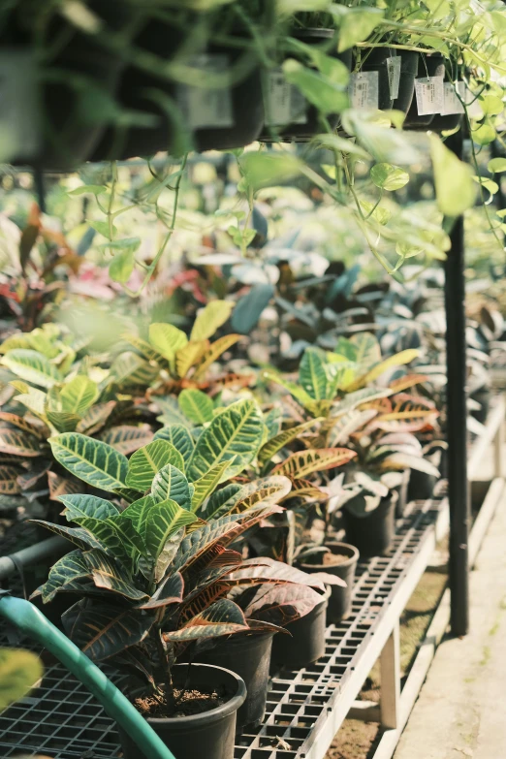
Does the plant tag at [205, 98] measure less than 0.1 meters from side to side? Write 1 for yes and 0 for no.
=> 1
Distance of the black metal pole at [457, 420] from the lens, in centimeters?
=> Approx. 335.4 centimeters.
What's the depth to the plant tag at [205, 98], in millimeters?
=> Approx. 1573 millimeters.
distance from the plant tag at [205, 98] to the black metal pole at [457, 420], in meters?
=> Approx. 1.924 meters.
